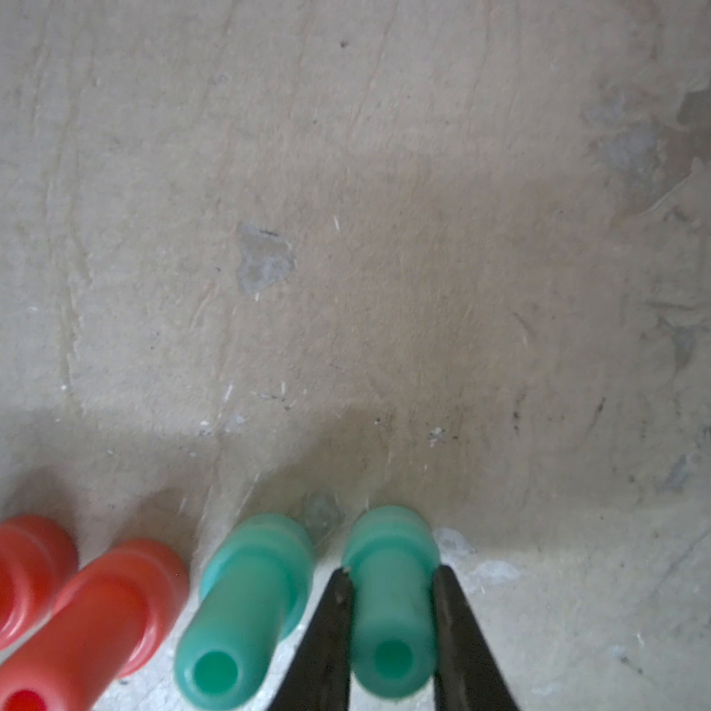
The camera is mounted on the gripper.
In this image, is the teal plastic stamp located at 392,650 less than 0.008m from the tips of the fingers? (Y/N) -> N
